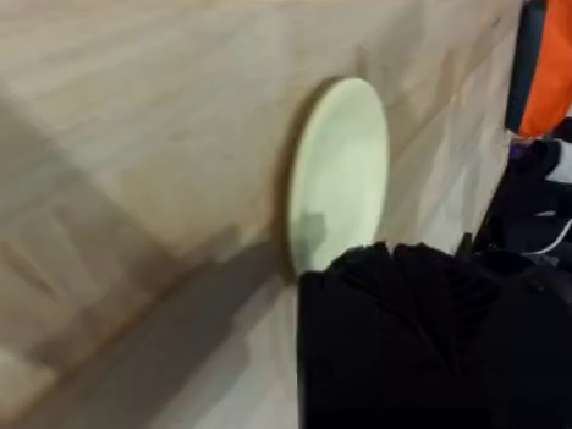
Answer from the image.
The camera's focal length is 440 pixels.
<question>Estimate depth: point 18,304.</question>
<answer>~105 mm.</answer>
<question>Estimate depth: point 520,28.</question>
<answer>~732 mm.</answer>
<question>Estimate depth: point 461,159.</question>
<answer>~530 mm.</answer>
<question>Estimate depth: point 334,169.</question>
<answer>~233 mm.</answer>
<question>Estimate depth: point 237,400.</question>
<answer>~195 mm.</answer>
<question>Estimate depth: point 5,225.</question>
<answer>~100 mm.</answer>
